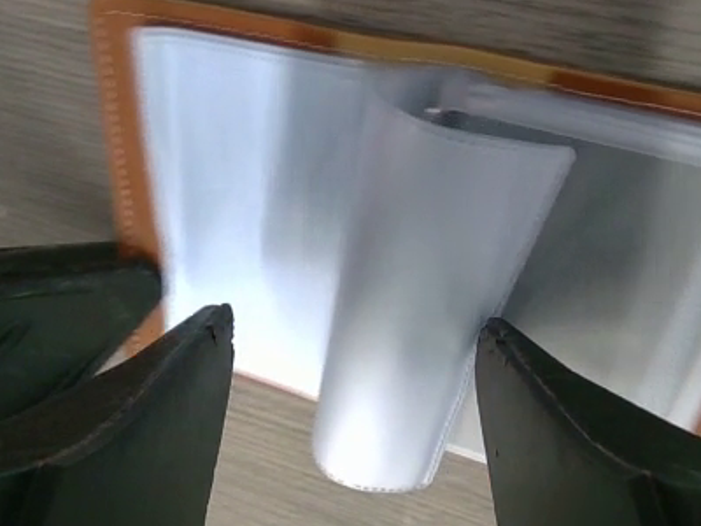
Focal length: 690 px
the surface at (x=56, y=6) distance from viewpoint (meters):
0.164
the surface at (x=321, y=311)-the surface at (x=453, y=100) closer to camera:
surface at (x=453, y=100)
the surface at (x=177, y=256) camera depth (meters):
0.181
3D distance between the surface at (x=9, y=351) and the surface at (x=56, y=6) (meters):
0.083
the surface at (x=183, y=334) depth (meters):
0.127
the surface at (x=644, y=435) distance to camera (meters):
0.082
